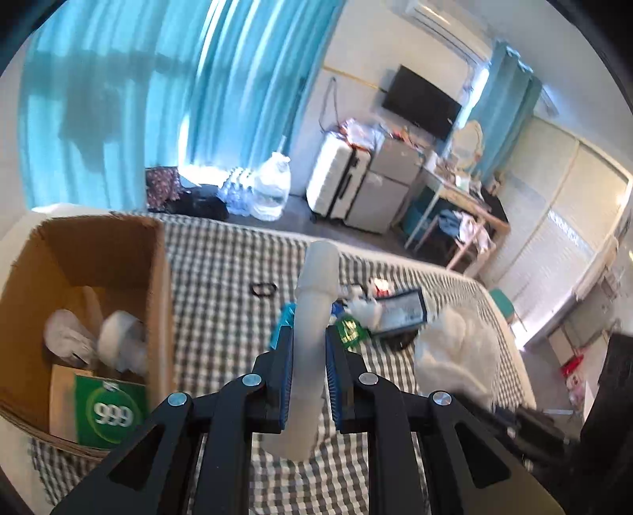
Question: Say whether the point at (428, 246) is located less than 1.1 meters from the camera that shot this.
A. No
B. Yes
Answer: A

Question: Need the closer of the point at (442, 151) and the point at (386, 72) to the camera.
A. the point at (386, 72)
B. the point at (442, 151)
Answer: A

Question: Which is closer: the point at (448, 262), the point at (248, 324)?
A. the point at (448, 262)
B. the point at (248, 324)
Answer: B

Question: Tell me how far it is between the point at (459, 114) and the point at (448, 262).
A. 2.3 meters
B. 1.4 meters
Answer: B

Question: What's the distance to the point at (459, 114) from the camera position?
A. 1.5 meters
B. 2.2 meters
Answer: A

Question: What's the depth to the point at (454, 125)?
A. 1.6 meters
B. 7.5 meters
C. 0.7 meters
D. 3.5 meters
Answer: A

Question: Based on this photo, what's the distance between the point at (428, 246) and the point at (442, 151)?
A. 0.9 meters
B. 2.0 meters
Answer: A

